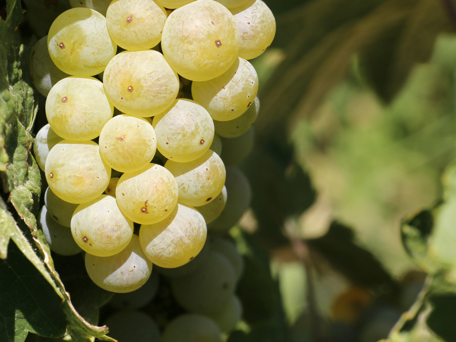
I need the width of the single green grape located at (200, 40). (in centimetres)
1.4 centimetres.
Range to the single green grape located at (200, 40)?
Options: 38.3 centimetres | 26.9 centimetres | 18.9 centimetres | 13.3 centimetres
13.3 centimetres
